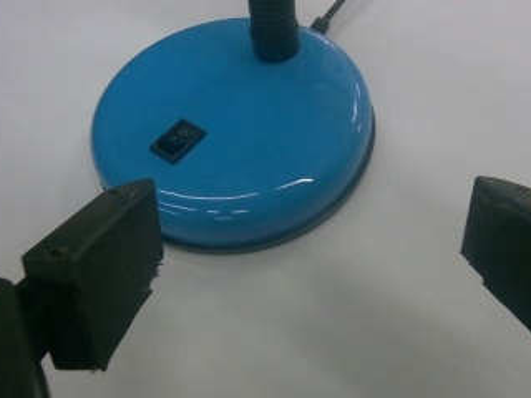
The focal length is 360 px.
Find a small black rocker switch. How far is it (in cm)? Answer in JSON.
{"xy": [180, 140], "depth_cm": 15.9}
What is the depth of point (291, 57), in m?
0.184
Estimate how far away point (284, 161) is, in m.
0.153
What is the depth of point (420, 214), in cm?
16.2
